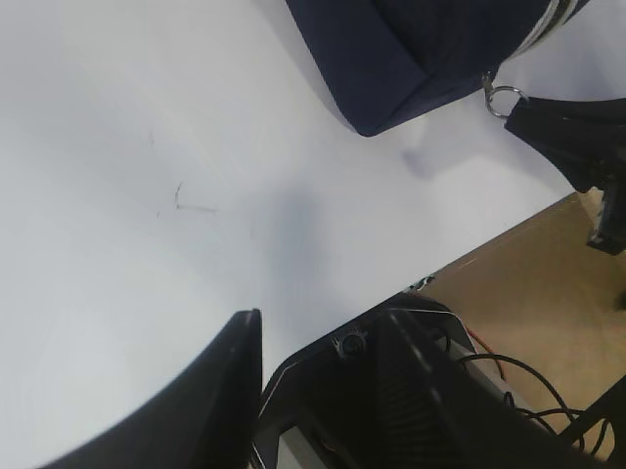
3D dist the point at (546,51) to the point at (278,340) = 37.7 centimeters.
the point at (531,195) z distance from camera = 45.9 centimeters.
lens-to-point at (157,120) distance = 39.4 centimeters.
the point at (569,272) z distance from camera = 136.6 centimeters.
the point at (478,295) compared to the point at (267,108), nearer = The point at (267,108).
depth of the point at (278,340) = 40.1 centimeters.
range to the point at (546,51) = 47.5 centimeters.
